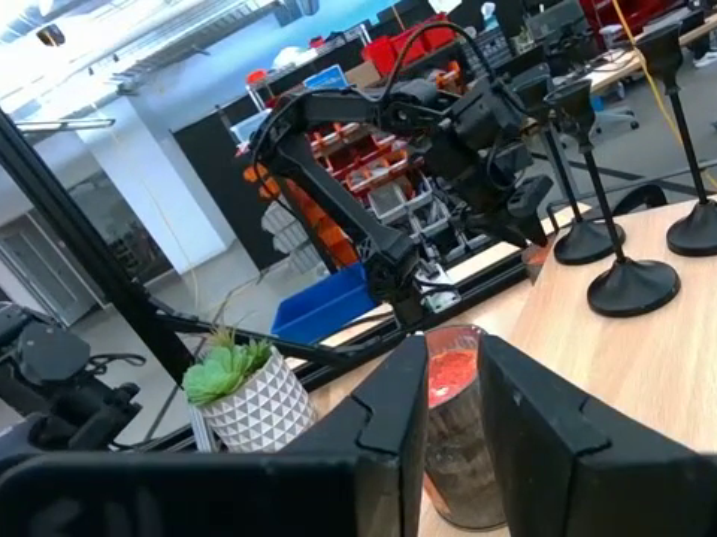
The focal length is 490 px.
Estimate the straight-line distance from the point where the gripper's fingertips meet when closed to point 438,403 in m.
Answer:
0.139

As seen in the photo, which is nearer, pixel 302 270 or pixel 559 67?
pixel 559 67

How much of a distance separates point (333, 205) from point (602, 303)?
46.4cm

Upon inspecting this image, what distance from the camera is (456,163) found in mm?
590

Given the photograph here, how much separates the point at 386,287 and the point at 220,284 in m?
4.531

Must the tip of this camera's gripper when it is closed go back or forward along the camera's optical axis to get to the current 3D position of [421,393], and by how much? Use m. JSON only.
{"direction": "back", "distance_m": 0.026}

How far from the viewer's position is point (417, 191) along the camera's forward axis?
7.891 ft

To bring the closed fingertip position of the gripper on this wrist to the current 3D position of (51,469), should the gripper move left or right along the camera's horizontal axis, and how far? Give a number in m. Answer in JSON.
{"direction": "left", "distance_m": 0.043}

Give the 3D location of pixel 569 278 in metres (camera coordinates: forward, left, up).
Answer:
(0.443, -0.201, -0.009)

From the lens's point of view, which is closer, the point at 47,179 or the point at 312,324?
the point at 47,179

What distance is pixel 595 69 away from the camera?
2.371m

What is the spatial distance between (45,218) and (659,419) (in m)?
0.775

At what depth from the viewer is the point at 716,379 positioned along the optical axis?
0.271 m

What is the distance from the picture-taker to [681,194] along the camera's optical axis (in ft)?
7.750

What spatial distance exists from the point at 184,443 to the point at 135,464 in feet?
3.036

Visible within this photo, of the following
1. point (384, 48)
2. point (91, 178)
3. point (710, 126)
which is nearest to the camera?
point (384, 48)

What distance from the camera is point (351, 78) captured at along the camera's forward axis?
88.89 inches

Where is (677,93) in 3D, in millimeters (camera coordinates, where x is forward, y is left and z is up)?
(344, -241, 133)

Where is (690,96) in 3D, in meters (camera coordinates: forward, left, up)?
(3.408, -2.502, 1.302)

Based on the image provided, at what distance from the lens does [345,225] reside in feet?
2.499

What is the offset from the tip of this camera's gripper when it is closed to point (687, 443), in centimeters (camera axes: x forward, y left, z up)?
(13.9, -15.9, -7.7)

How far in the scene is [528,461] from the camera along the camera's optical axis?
0.239 ft

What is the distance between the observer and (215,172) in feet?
15.851

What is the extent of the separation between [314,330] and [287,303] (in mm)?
438

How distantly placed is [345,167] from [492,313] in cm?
182.2

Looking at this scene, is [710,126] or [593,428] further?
[710,126]

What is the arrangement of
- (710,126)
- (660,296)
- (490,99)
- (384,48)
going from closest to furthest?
(660,296), (490,99), (384,48), (710,126)
